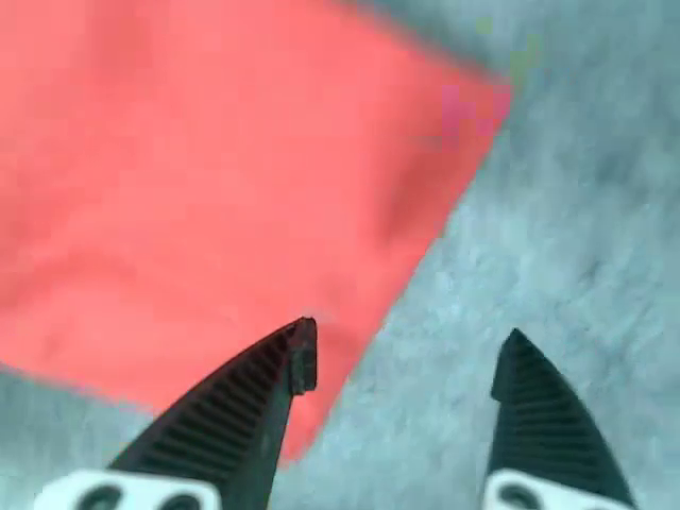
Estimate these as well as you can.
Are the camera and the red shirt @ column 192, row 159 separated by more than 7 cm? True or false?
true

If you measured straight from the point at column 252, row 50 to the point at column 72, row 381 with a ruler, what would you get? Measure in centimeters. Number only.
15.8

How far back from the lens is the point at column 72, row 381? Measure in centimeters. Number only.
20.5

So how far away from us is the point at column 340, row 250 in this picture? Measure in centimeters. Number only.
17.5

the camera and the point at column 252, row 50 more than 5.8 cm apart? True or false?
true

Judging by depth only, is the point at column 462, row 150 nearer to the viewer than the point at column 554, row 423? True or false?
false

